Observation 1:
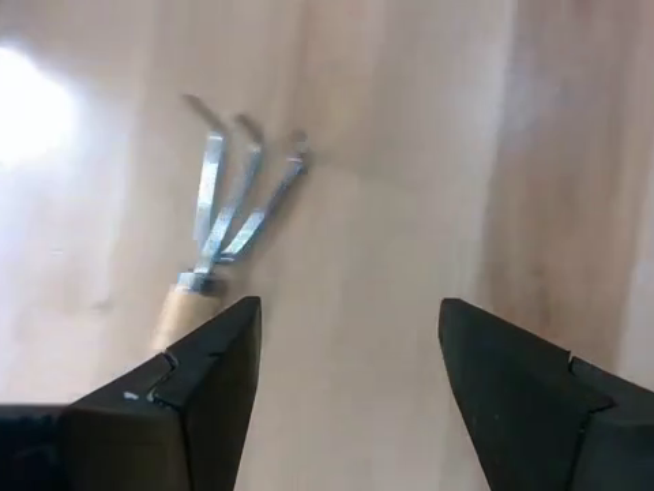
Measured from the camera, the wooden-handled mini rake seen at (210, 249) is 6.4 inches away.
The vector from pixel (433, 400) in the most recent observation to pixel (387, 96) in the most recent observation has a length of 4.0 inches.
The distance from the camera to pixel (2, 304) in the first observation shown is 7.3 inches.
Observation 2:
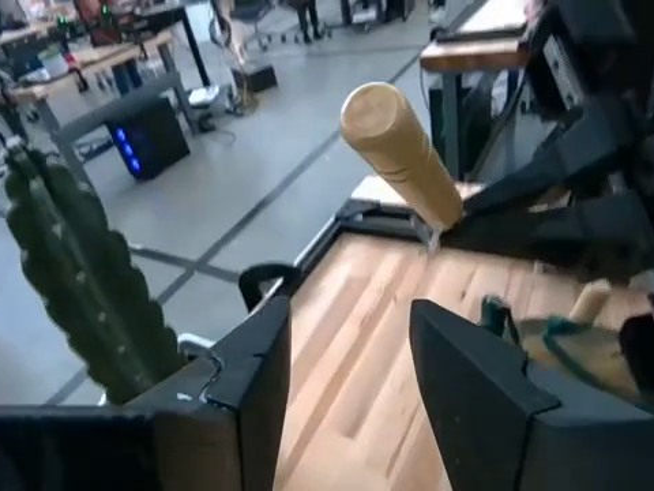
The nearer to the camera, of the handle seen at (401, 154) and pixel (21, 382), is the handle seen at (401, 154).
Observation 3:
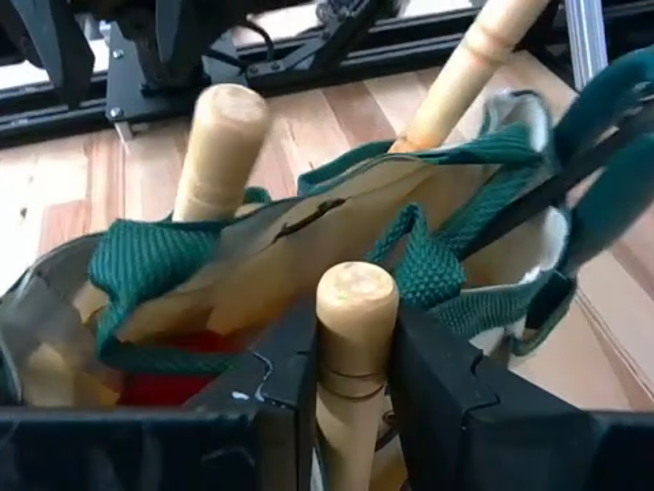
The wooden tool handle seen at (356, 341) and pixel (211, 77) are 15.0 inches apart.
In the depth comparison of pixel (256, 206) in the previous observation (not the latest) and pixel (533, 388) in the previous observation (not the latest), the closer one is pixel (533, 388) in the previous observation (not the latest).
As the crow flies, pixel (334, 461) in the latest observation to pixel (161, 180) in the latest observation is 12.0 inches.
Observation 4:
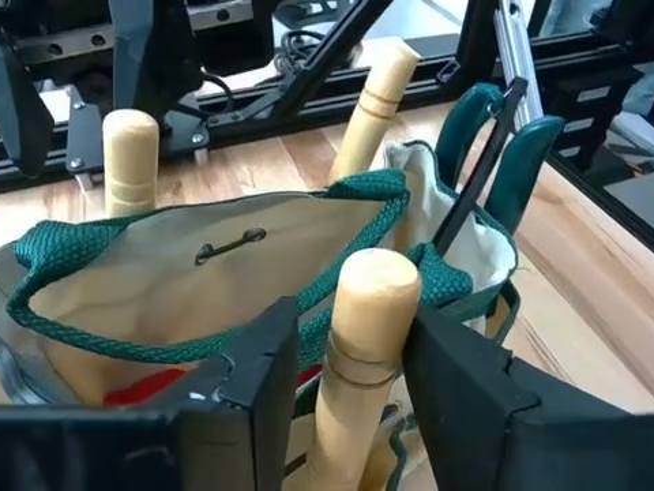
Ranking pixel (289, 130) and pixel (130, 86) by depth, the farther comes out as pixel (289, 130).
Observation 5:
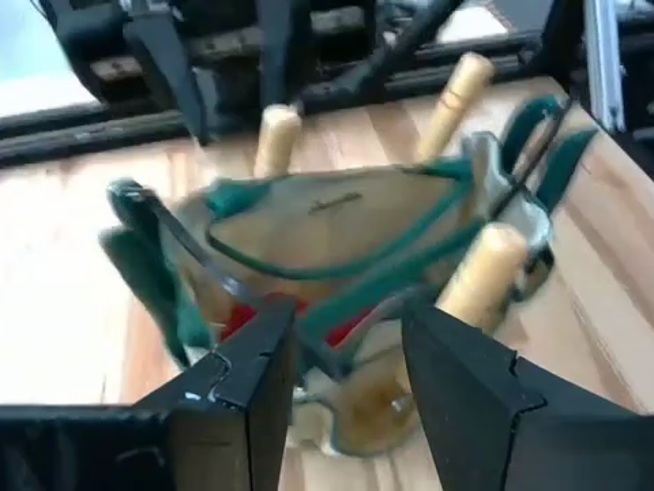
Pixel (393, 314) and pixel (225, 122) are 13.7 inches apart.
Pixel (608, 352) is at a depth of 12.5 inches.
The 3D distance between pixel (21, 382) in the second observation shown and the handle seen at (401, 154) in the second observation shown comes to 96.2 inches.
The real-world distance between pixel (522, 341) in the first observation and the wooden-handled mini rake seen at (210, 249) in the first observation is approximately 4.5 inches.
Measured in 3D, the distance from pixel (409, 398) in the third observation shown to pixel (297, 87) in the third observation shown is 15.4 inches.
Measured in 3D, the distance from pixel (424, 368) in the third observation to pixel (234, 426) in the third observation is 1.9 inches.
